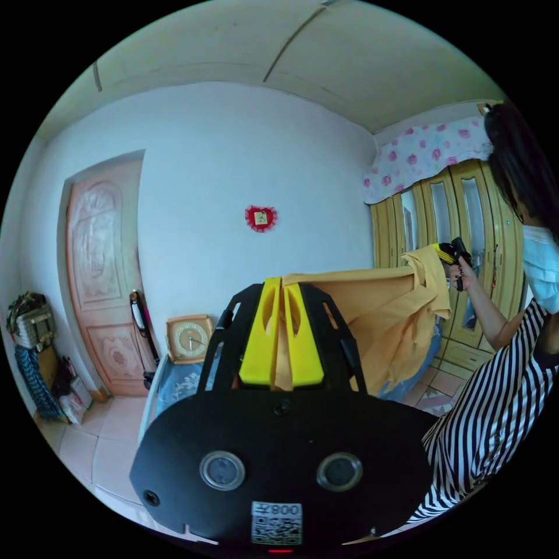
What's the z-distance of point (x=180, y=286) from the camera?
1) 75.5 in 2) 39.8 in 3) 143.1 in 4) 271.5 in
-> 2
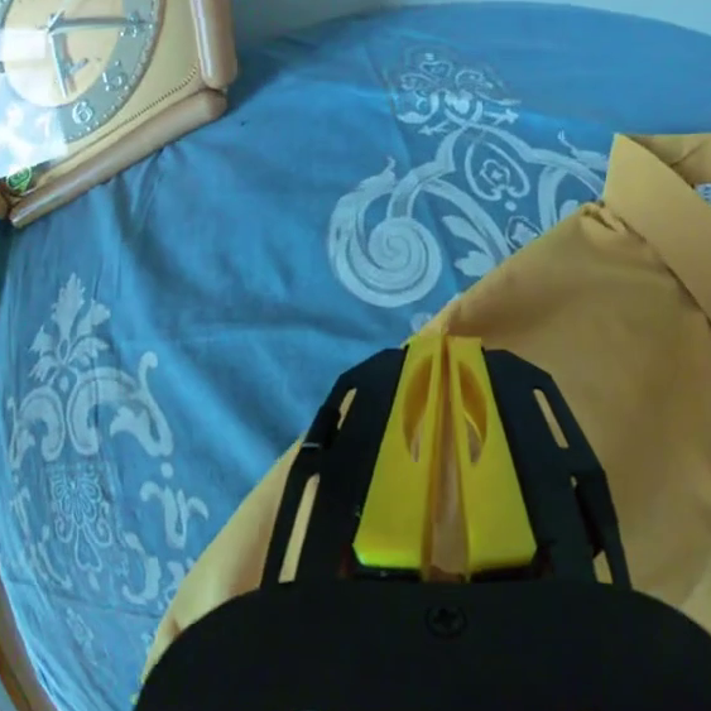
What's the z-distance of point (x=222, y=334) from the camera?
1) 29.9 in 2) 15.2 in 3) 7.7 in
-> 3
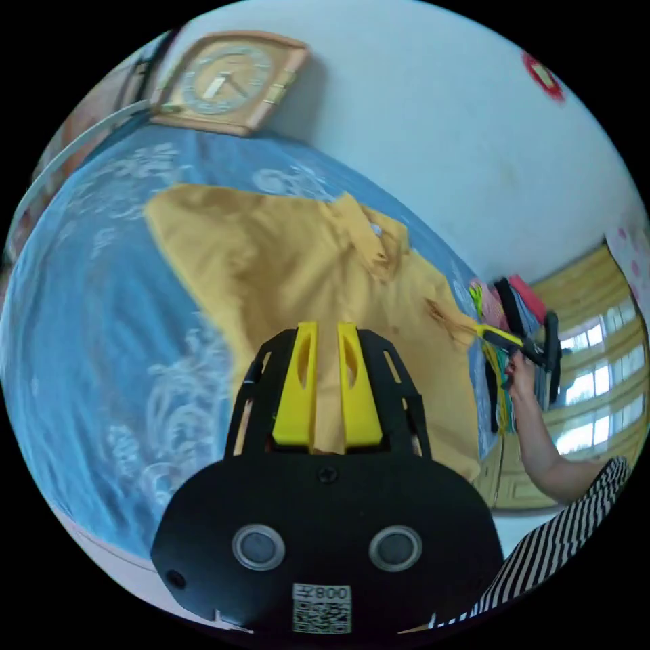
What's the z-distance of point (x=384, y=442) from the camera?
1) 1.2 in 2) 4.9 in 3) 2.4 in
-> 3
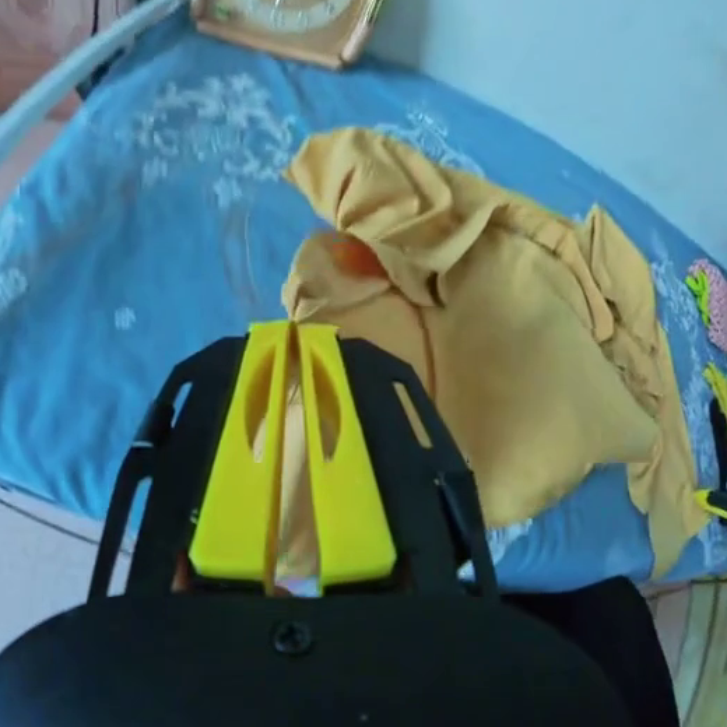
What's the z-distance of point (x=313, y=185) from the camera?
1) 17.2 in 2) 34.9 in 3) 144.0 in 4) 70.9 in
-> 1
